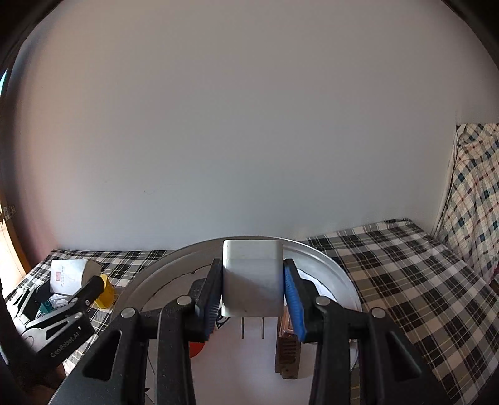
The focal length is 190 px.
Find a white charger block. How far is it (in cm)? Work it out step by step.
Pixel: (249, 259)
Edges: (223, 279), (283, 279)
Span in the image = 283 - 223 = 60 px
Actual span: about 3.4 cm
Distance = focal length * actual span / span in the image = 190 * 3.4 / 60 = 10.8 cm
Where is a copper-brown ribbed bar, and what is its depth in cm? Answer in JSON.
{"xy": [288, 355], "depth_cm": 14.4}
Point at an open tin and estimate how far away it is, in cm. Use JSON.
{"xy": [327, 265], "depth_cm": 21.9}
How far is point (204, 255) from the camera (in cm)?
29.0
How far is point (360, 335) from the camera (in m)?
0.060
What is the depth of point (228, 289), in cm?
10.4
